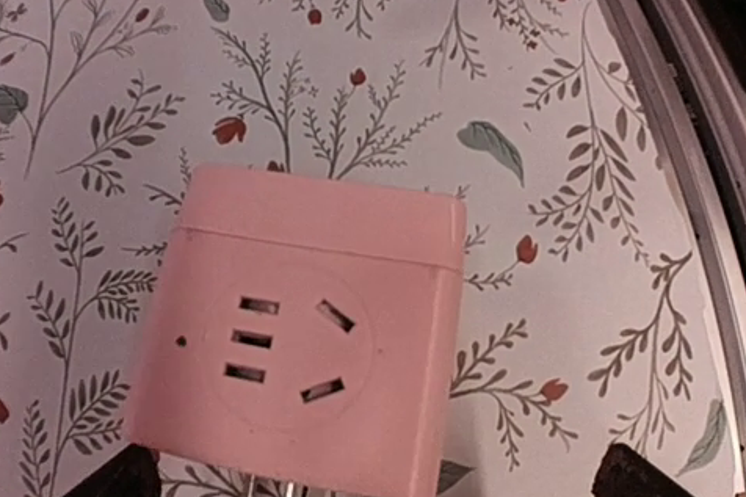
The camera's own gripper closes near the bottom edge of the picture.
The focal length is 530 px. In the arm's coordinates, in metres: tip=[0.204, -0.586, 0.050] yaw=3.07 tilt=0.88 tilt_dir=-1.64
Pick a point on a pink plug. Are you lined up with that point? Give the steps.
Pink plug: pixel (303, 325)
Where the gripper would land if lowered vertically: (378, 484)
Gap right in the image ≈ -0.013 m
Gap up in the image ≈ 0.029 m
Image right, in the arm's axes = (cos(yaw), sin(yaw)) = (cos(3.07), sin(3.07)) = (-0.997, 0.072)
Image up, in the arm's axes = (-sin(yaw), cos(yaw)) = (-0.072, -0.997)
Move = gap right · image right + gap up · image up = -0.013 · (-0.997, 0.072) + 0.029 · (-0.072, -0.997) = (0.011, -0.030) m
Goal = tip + move = (0.204, -0.586) + (0.011, -0.030) = (0.215, -0.616) m
Distance to move = √(0.011² + (-0.030)²) = 0.032 m
Lined up (within 0.02 m)? 0.032 ≥ 0.02, so no
